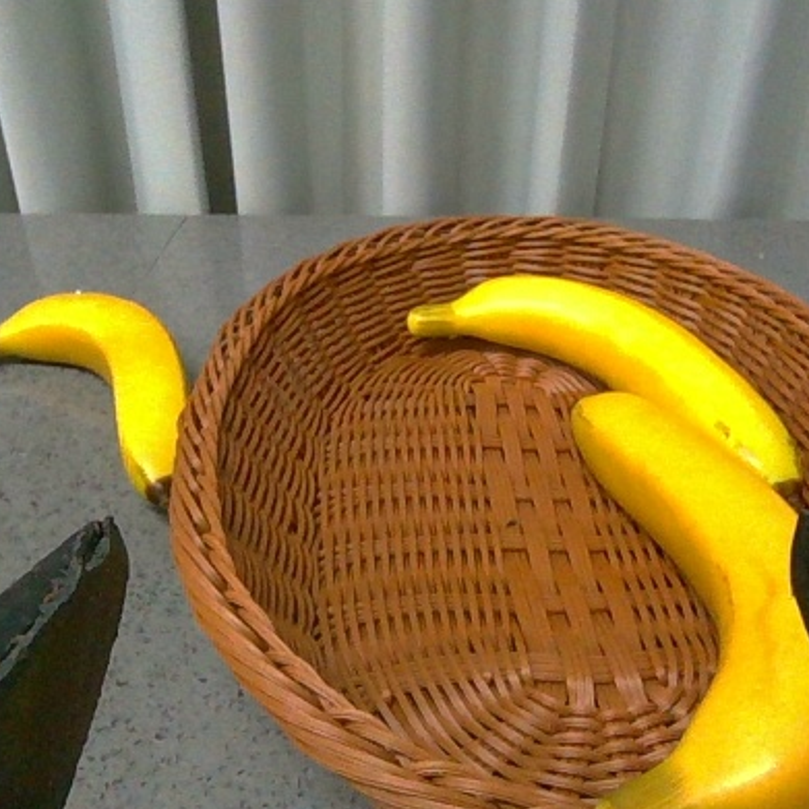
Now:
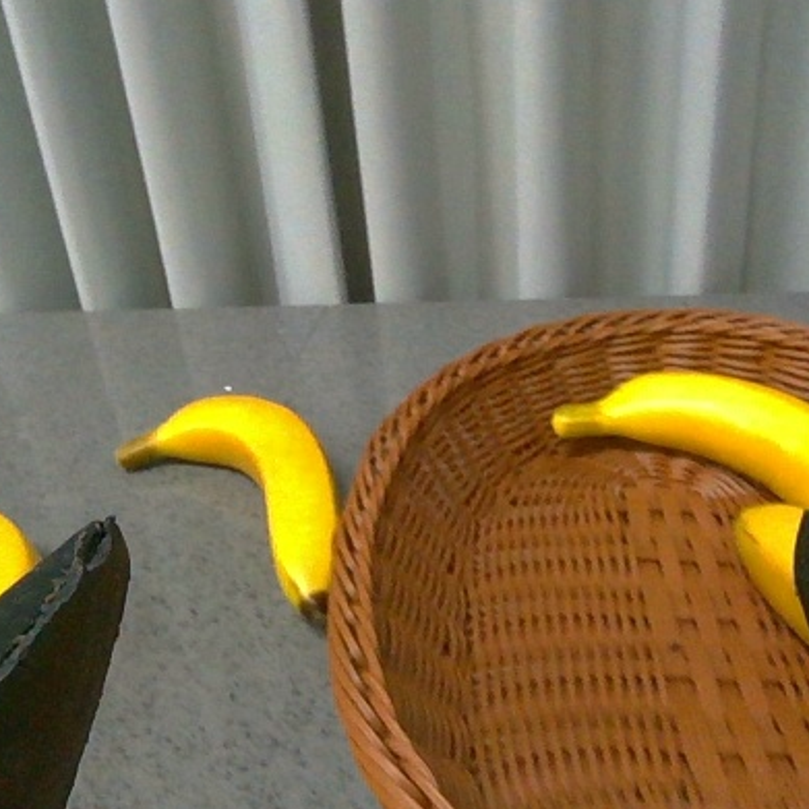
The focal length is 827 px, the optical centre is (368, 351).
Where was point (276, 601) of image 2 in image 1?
[122, 491]
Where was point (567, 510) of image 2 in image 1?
[418, 403]
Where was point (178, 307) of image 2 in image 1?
[26, 212]
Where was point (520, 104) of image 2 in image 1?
[387, 15]
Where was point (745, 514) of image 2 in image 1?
[581, 402]
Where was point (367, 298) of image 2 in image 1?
[229, 209]
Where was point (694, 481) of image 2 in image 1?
[538, 378]
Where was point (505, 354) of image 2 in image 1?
[362, 253]
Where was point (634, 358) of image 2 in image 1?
[488, 263]
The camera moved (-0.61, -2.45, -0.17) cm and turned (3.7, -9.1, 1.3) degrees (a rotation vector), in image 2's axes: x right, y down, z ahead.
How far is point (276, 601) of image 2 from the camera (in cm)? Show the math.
Match in image 1: (122, 491)
Lens distortion: small
Without the rotation = (122, 491) rotated by (-3.7, 9.1, -1.3) degrees = (261, 545)
Disparity in y = 545 - 601 = -56 px
Pixels from centre = 545 - 351 = 194 px
Depth = (focal length * move down - pixels from centre * move ahead) / disparity = (827 * (-2.45) - 194 * (-0.17)) / (-56) = (-2026.15 - (-32.98)) / (-56) = -1993.17 / (-56) = 35.6 cm
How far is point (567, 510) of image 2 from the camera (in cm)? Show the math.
Match in image 1: (418, 403)
Lens distortion: small
Without the rotation = (418, 403) rotated by (-3.7, 9.1, -1.3) degrees = (555, 456)
Disparity in y = 456 - 510 = -54 px
Pixels from centre = 456 - 351 = 105 px
Depth = (focal length * move down - pixels from centre * move ahead) / disparity = (827 * (-2.45) - 105 * (-0.17)) / (-54) = (-2026.15 - (-17.85)) / (-54) = -2008.3 / (-54) = 37.2 cm
